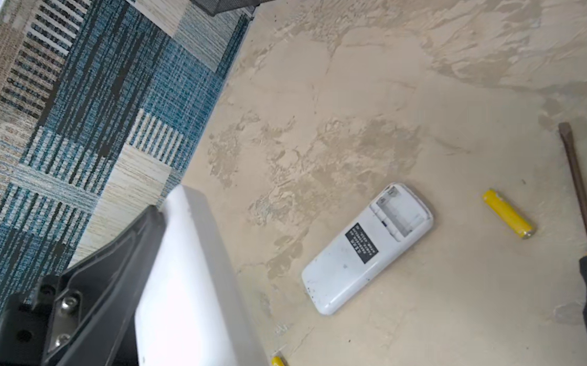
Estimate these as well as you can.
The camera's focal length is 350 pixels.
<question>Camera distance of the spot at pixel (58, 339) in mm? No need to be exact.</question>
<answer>136 mm</answer>
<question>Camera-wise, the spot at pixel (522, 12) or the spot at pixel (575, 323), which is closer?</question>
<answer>the spot at pixel (575, 323)</answer>
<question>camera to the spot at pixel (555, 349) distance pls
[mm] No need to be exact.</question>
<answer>247 mm</answer>
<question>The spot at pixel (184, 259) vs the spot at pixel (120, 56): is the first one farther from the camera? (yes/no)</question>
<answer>no</answer>
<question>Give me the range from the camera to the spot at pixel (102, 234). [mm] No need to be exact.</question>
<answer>650 mm</answer>
